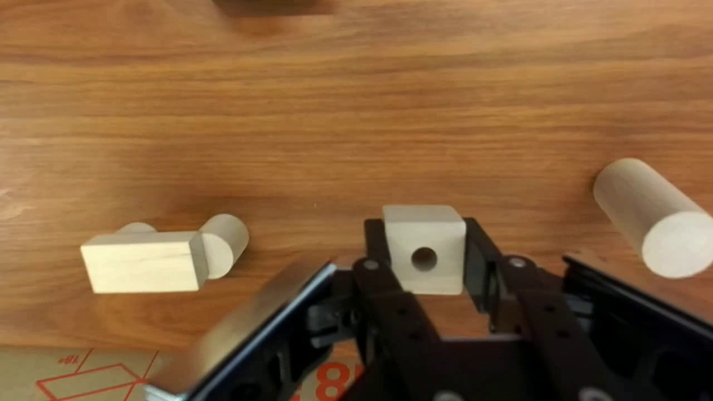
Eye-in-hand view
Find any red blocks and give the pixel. Not visible
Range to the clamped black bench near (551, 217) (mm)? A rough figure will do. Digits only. No clamped black bench visible
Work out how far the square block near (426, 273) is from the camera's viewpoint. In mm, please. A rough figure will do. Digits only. 163
